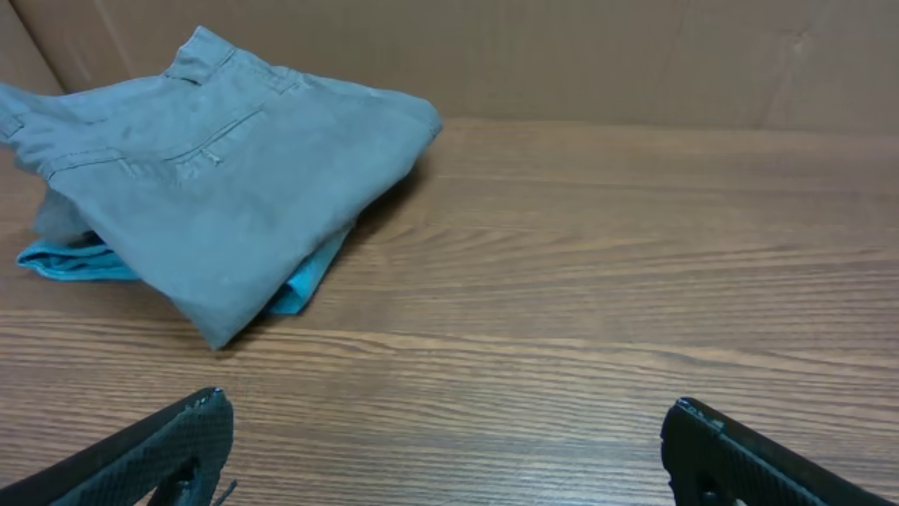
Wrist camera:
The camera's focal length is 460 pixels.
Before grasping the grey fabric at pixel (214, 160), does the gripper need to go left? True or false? true
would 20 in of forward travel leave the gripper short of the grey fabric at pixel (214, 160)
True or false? false
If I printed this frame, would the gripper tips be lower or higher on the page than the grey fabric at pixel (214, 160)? lower
